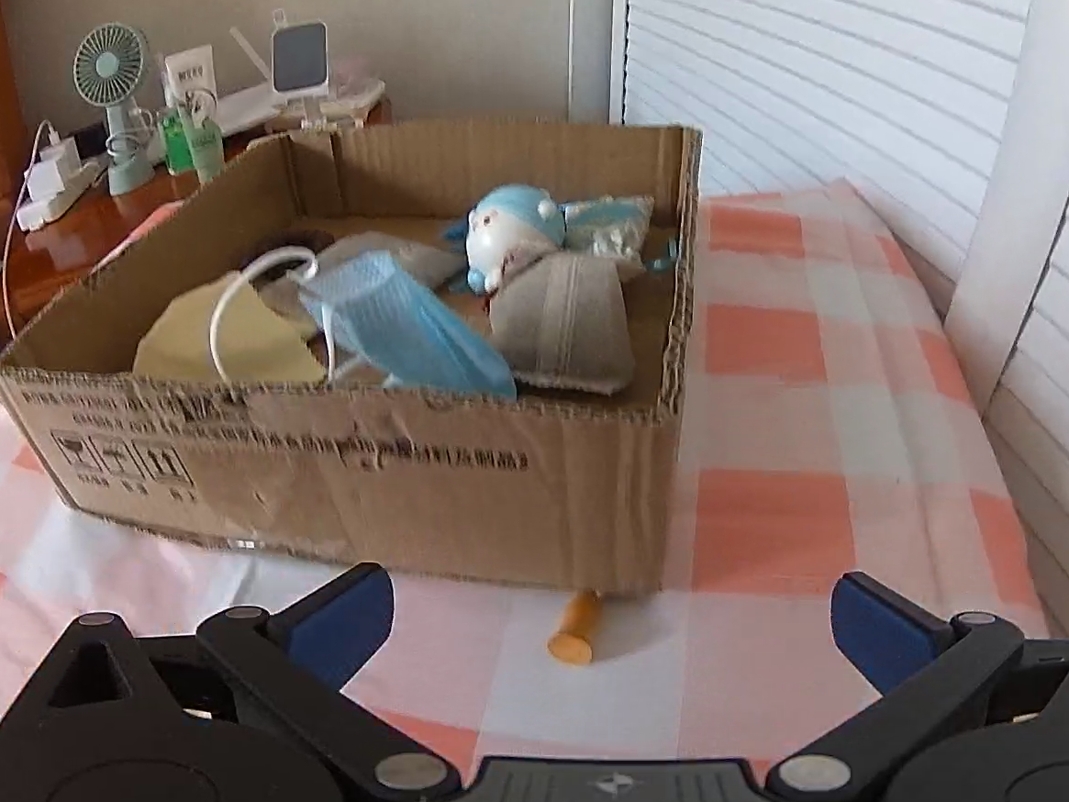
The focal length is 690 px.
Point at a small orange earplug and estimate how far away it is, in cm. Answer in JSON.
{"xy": [569, 645], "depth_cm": 19.4}
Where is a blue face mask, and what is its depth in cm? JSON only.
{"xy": [385, 314], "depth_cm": 17.5}
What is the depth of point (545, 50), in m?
0.91
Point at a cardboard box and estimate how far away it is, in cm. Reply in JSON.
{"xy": [548, 488], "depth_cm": 17.5}
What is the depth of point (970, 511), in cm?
23.3
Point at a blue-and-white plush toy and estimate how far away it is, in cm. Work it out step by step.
Location: (517, 223)
Edges: (468, 258), (553, 201)
Size in the image = √((553 - 468)² + (258 - 201)²) = 102 px
Physical size ≈ 4.7 cm
Depth = focal length × physical size / size in the image = 690 × 4.7 / 102 = 31.8 cm
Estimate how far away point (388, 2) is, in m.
0.79
